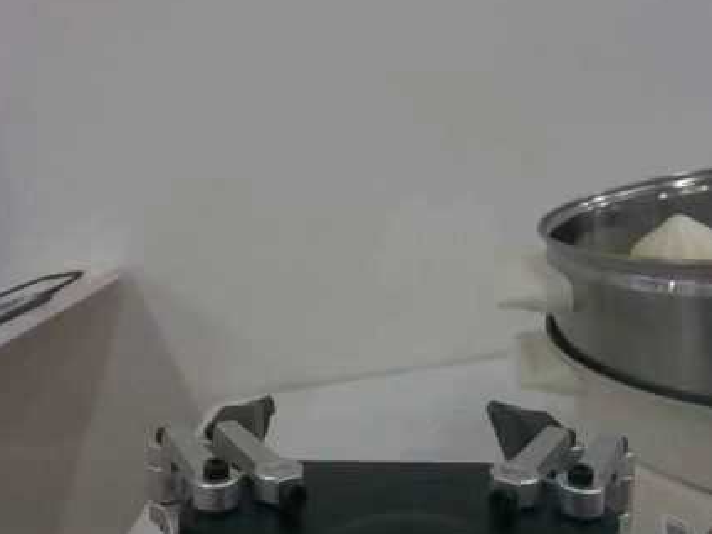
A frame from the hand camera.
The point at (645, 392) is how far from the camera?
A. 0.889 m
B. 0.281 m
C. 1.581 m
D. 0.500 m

B

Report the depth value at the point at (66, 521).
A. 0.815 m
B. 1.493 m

A

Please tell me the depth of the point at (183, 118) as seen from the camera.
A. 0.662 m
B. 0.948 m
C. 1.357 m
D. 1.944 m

A

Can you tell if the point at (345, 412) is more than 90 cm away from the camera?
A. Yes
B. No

B

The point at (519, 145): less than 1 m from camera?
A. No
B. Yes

B

